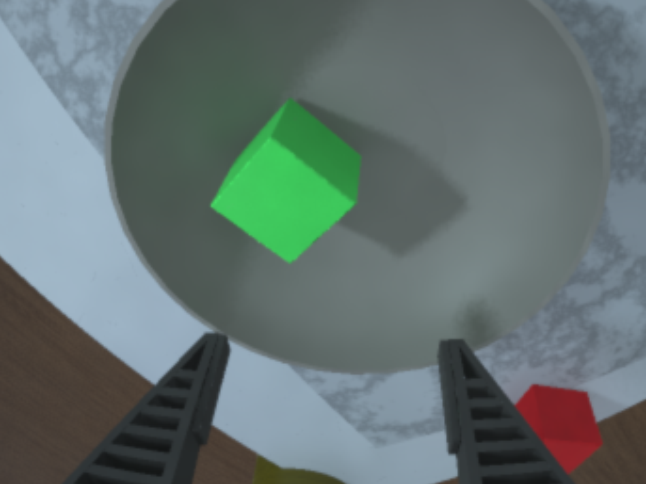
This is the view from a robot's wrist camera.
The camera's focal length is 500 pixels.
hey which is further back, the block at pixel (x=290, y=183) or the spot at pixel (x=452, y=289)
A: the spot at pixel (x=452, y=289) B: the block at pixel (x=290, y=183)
A
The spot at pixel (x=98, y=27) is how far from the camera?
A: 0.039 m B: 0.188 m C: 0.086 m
B
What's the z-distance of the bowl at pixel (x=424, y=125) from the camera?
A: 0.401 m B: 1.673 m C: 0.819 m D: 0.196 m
D
